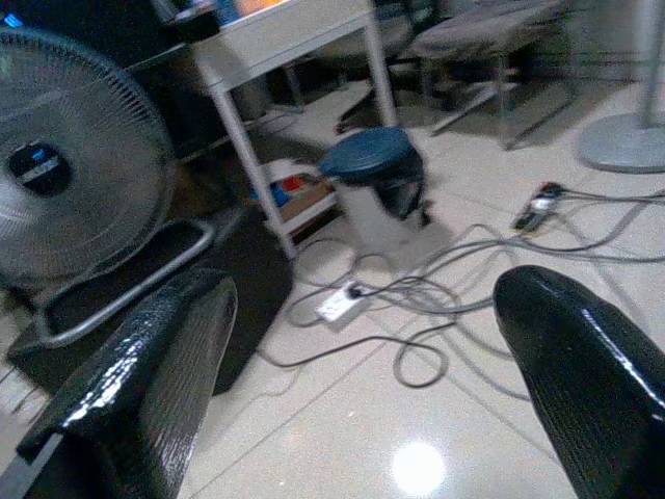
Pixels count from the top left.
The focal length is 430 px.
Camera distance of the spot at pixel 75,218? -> 80.1cm
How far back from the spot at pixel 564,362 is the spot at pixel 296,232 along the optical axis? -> 130.2cm
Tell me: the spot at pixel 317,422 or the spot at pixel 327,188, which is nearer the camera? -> the spot at pixel 317,422
